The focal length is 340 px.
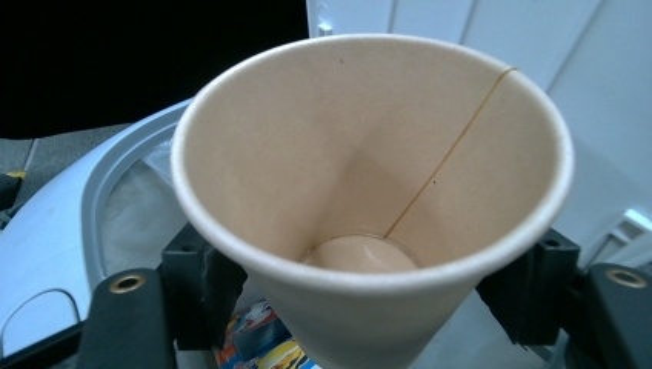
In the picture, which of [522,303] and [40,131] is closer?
[522,303]

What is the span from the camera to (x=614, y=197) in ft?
0.31

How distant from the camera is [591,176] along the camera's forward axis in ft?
0.32

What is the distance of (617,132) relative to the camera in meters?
0.09

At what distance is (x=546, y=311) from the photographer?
0.231ft

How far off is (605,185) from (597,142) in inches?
0.51

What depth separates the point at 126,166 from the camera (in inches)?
5.79

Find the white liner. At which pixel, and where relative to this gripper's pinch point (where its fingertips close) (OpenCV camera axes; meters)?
[133, 223], offset (-0.097, 0.012, 0.040)

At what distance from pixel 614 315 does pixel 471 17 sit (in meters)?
0.09

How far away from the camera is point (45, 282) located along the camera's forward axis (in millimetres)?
101

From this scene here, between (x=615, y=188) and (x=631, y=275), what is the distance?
0.138 feet

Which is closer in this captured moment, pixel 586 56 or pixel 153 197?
pixel 586 56

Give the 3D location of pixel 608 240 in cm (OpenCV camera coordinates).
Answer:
(8.4, 1.7, 9.9)

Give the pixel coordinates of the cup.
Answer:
(369, 191)

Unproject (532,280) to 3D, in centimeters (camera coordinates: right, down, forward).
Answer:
(4.2, 2.0, 6.8)

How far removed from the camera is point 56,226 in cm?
11.3

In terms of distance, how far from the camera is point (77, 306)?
0.10m

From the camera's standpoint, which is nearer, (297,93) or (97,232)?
(297,93)

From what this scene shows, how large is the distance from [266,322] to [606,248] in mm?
264
